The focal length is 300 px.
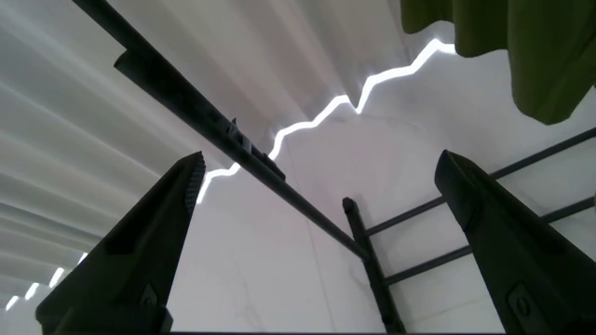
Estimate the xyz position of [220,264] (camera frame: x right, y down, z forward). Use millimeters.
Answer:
(-264, 345, 1061)

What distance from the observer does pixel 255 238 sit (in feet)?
3.418

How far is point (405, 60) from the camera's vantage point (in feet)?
3.448

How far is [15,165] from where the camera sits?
104.8 cm

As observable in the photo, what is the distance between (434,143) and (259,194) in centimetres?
62.8

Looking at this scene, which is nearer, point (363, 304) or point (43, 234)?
point (363, 304)

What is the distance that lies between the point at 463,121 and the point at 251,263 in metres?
0.787

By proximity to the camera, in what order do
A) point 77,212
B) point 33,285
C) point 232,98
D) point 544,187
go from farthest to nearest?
point 33,285
point 77,212
point 232,98
point 544,187

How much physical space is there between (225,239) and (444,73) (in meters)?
0.954

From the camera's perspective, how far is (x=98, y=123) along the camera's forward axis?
101.2 cm

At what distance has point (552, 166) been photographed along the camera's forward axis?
69.7cm

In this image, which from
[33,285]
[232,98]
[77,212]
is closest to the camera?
[232,98]

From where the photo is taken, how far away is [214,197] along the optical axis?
4.134ft

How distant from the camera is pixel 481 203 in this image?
174 millimetres

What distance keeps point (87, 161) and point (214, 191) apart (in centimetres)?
47.8

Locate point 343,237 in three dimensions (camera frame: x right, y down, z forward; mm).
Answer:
(105, 154, 657)

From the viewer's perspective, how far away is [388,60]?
1045 millimetres

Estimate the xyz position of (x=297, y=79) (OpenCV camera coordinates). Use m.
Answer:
(0.009, -0.305, 1.046)

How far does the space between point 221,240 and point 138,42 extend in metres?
0.908

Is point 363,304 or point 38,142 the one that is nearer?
point 363,304

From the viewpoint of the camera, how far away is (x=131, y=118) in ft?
3.397

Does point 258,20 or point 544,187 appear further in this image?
point 258,20

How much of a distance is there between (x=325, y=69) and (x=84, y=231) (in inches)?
50.04
